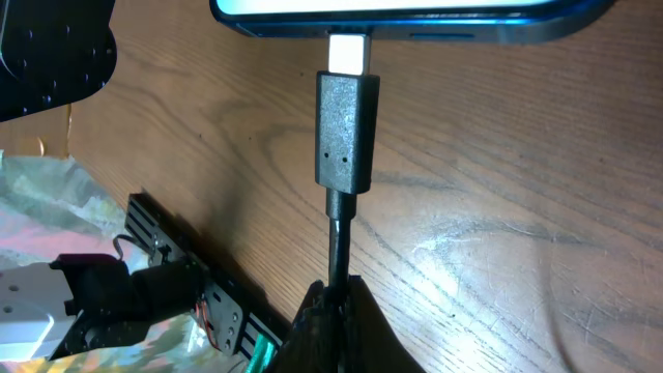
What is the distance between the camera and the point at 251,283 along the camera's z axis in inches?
14.96

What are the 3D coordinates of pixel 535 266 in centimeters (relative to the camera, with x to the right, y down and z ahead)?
(13.1, 5.2, 21.2)

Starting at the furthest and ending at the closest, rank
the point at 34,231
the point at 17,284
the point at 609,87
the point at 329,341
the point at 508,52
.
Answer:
the point at 34,231, the point at 17,284, the point at 508,52, the point at 609,87, the point at 329,341

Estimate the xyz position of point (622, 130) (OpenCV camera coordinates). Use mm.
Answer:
(163, -31, 185)

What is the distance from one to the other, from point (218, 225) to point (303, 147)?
6.49 inches

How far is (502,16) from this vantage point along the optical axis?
0.05m

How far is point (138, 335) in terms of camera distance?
0.32 m

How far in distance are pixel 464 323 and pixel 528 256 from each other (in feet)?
0.22

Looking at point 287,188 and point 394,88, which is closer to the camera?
point 394,88

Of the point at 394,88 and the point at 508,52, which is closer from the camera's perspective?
the point at 508,52

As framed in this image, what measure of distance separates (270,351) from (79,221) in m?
0.77

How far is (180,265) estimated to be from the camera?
0.39 m

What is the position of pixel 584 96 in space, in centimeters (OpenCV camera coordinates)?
(14.9, -5.2, 19.4)

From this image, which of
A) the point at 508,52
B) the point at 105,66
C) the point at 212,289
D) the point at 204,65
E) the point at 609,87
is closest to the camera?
the point at 105,66

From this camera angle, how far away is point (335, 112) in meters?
0.07

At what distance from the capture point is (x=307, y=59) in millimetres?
315

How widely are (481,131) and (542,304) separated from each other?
0.12m

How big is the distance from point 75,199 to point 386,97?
0.87 metres

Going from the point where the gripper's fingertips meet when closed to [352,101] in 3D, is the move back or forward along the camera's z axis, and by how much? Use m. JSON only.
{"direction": "back", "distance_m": 0.025}

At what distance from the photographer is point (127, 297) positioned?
1.021 ft

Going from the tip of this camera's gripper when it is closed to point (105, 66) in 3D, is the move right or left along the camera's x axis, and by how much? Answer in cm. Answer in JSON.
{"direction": "left", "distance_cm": 11.1}

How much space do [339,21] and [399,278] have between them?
0.779 feet

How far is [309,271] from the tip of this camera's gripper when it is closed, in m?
0.24

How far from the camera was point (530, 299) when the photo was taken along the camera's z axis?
0.21 m

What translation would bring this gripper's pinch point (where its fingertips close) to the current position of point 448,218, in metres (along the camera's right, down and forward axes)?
(0.087, -0.011, 0.149)

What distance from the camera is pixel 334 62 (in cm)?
7.1
